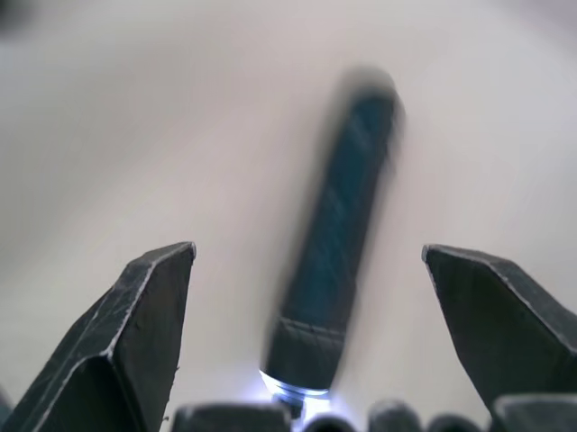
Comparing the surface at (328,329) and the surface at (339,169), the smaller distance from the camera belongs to the surface at (328,329).
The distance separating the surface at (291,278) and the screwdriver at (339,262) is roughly 2.6 centimetres.
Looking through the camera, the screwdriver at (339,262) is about 17.4 centimetres away.
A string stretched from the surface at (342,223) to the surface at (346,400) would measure 8.6 centimetres.
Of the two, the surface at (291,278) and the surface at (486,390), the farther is the surface at (291,278).
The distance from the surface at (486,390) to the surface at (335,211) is 11.6 centimetres.
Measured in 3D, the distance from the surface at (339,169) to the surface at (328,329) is 8.2 centimetres.
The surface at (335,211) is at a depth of 18.3 centimetres.
